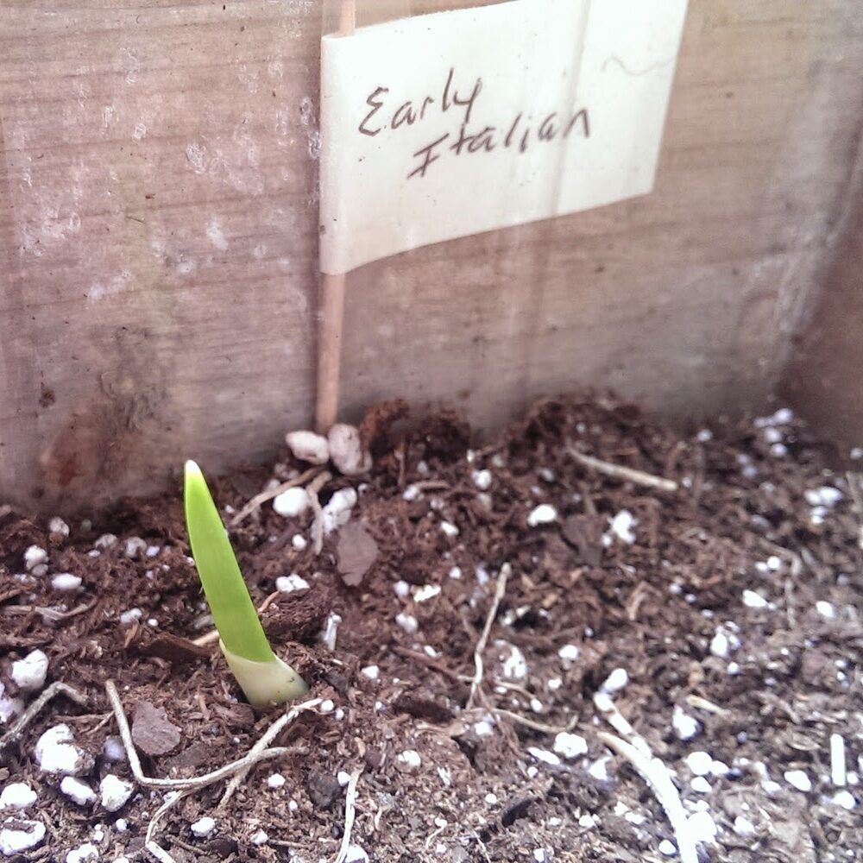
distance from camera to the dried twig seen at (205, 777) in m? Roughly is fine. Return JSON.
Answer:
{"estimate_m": 0.22}
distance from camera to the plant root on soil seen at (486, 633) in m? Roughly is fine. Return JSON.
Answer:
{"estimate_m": 0.26}
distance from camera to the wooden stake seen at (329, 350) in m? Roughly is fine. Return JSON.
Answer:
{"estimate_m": 0.27}
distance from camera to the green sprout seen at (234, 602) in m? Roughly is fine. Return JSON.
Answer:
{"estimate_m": 0.22}
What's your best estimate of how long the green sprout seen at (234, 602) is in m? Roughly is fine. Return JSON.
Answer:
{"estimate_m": 0.04}
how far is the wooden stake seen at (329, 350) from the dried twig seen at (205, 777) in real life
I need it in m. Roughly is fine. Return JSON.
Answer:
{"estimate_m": 0.08}
